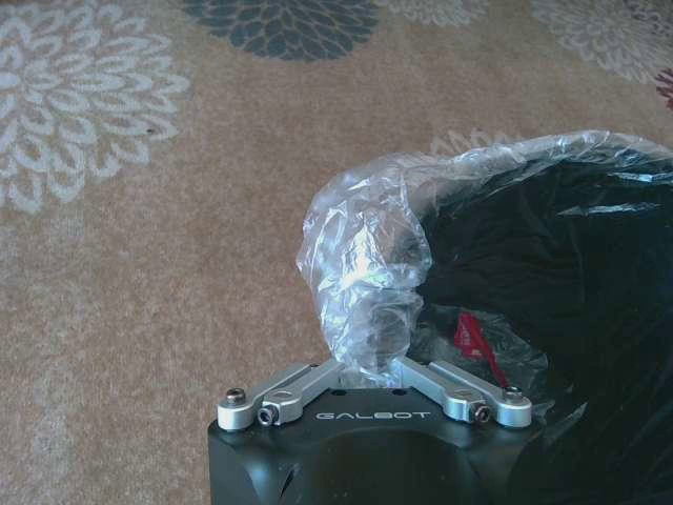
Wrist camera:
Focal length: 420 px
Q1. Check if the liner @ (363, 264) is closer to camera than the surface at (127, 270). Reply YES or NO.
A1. YES

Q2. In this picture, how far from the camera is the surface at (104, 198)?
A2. approximately 19.3in

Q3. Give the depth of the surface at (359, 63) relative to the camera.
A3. approximately 28.2in

